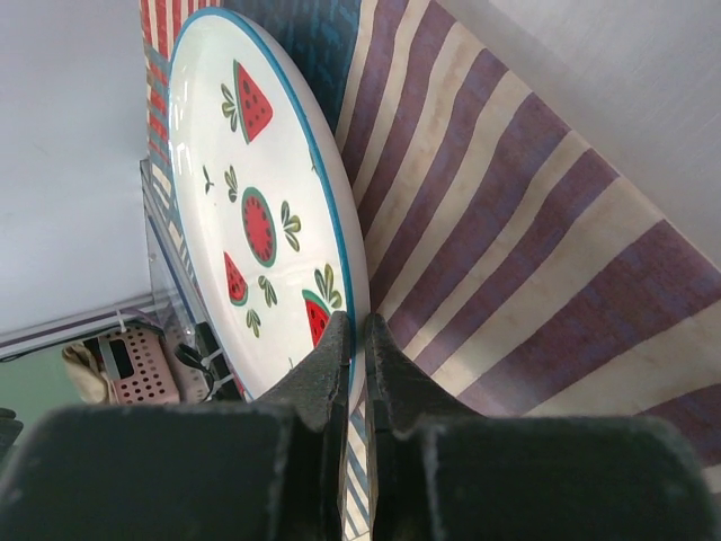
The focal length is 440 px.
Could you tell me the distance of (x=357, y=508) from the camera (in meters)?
0.234

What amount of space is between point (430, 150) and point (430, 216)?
0.019 m

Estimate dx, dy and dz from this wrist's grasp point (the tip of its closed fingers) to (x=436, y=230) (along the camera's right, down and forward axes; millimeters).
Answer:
(23, -29, -19)

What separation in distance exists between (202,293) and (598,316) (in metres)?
0.262

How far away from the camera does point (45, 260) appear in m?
0.546

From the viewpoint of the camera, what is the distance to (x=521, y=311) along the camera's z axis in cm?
11.2

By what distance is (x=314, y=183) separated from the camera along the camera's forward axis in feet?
0.536

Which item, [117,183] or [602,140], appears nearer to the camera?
[602,140]

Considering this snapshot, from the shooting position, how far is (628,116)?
82 millimetres

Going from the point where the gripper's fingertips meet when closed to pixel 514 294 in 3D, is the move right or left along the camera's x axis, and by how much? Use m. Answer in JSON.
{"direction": "right", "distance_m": 0.040}

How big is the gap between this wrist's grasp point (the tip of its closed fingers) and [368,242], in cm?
3.0

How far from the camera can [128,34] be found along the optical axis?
387mm

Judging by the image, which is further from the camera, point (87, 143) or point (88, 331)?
point (88, 331)

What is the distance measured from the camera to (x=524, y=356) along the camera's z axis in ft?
0.377

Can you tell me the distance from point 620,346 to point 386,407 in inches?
2.12

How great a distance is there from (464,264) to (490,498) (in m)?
0.098

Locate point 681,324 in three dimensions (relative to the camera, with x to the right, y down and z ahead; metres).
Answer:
(0.058, 0.010, 0.080)

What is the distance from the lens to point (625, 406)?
9.5cm

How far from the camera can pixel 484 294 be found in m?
0.121

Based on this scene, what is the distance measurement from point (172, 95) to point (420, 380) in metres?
0.227

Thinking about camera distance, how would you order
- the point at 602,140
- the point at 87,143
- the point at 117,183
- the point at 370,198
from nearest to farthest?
the point at 602,140
the point at 370,198
the point at 87,143
the point at 117,183

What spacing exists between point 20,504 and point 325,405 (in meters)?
0.049

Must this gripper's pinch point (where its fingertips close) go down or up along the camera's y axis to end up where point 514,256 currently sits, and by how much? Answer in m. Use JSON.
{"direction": "up", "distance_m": 0.020}

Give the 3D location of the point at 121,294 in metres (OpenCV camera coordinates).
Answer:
(-0.379, 0.038, 0.682)

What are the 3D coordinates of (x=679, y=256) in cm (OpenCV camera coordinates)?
(5.6, -0.2, 7.7)

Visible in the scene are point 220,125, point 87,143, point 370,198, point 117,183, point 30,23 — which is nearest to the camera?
point 370,198

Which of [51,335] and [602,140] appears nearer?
[602,140]
